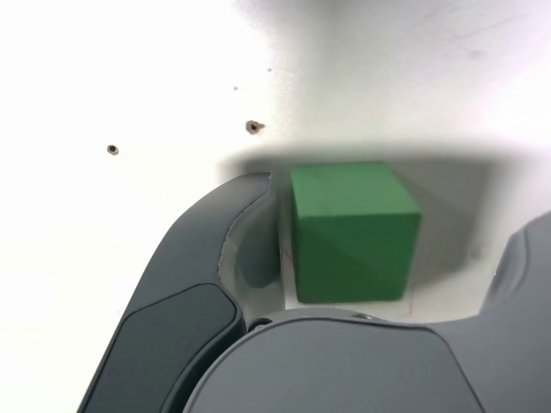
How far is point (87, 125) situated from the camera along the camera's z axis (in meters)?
0.129

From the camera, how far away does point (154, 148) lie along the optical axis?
135mm

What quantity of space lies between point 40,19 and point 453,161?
0.530 feet

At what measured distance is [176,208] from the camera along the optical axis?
0.491 ft

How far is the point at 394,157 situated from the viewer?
0.139 metres

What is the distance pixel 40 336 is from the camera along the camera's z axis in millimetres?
192

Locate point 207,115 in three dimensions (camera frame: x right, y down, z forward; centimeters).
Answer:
(-2.5, -3.5, 12.9)

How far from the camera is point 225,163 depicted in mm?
139

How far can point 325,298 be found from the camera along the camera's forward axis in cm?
12.5

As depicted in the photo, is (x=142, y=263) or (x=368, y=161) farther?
(x=142, y=263)

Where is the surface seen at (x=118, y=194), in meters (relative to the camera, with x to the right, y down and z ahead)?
(-0.067, -0.006, 0.145)

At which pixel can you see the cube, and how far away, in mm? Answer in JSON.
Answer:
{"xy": [352, 231], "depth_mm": 111}

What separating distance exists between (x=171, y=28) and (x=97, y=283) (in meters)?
0.128

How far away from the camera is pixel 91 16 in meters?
0.111

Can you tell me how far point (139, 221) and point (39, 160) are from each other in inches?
1.84

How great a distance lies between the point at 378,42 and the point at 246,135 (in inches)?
2.28

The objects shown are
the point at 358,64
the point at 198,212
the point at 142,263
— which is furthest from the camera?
the point at 142,263

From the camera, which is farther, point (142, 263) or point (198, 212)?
point (142, 263)
